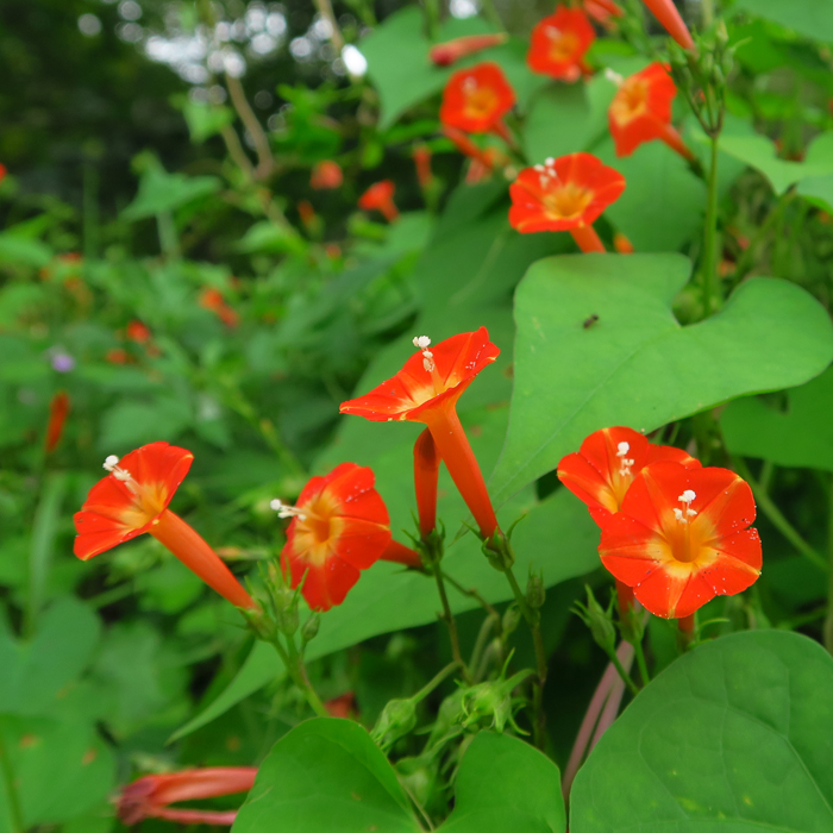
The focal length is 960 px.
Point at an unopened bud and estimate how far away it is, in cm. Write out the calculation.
Position in the image: (597, 621)
Opposite edges: (586, 588), (612, 650)
Apparent size = sqrt((612 - 586)**2 + (650 - 588)**2) = 67 px
Real size ~ 1.0 cm
Distance = focal length * real size / apparent size = 960 * 1.0 / 67 = 14.3 cm
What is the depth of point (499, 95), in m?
0.255
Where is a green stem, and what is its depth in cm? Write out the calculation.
Position in the image: (712, 226)
Opposite edges: (707, 317), (714, 133)
Apparent size = sqrt((714 - 707)**2 + (317 - 133)**2) = 184 px
Real size ~ 3.5 cm
Distance = focal length * real size / apparent size = 960 * 3.5 / 184 = 18.3 cm
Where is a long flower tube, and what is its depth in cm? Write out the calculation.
Position in the image: (438, 408)
Opposite edges: (417, 339), (483, 537)
Apparent size = sqrt((483 - 417)**2 + (537 - 339)**2) = 209 px
Real size ~ 3.3 cm
Distance = focal length * real size / apparent size = 960 * 3.3 / 209 = 15.2 cm
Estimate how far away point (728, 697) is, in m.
0.140
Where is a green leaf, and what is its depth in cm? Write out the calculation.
Position in the image: (325, 784)
Opposite edges: (251, 789), (399, 784)
Apparent size = sqrt((399 - 251)**2 + (789 - 784)**2) = 148 px
Real size ~ 2.2 cm
Distance = focal length * real size / apparent size = 960 * 2.2 / 148 = 14.3 cm
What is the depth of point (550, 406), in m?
0.151
